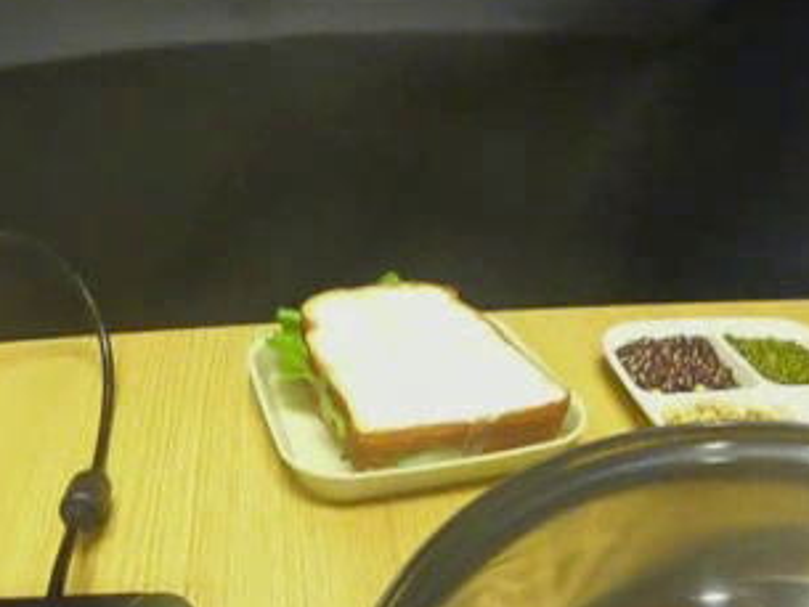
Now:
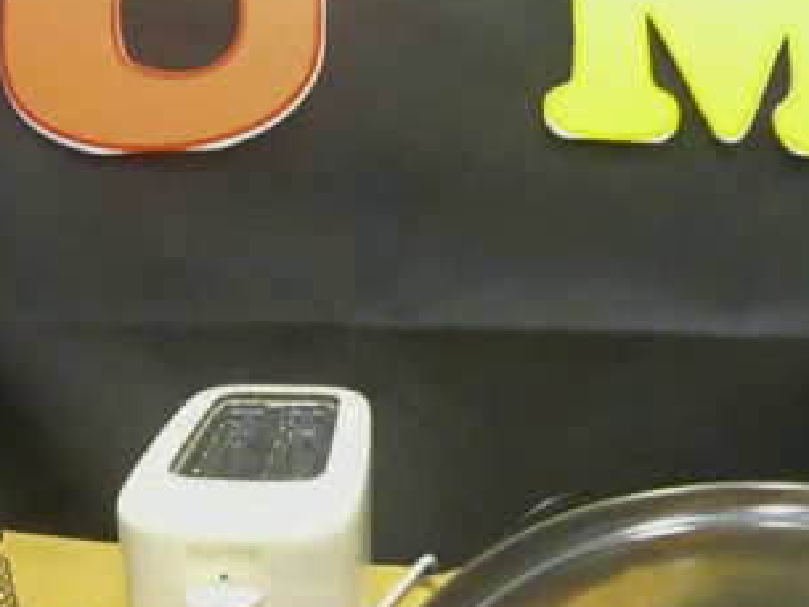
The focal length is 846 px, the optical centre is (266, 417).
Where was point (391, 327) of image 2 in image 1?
out of view
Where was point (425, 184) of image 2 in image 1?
out of view
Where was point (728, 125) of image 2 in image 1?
out of view
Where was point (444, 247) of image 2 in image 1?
out of view
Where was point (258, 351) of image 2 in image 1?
out of view
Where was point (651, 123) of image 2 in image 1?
out of view
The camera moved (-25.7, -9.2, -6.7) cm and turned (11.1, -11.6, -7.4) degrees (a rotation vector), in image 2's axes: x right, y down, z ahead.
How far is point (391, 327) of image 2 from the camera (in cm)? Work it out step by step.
In image 1: out of view, so can't triangulate
Depth by eye ≈ 64.9 cm
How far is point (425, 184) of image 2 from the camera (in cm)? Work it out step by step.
In image 1: out of view, so can't triangulate
Depth by eye ≈ 62.6 cm
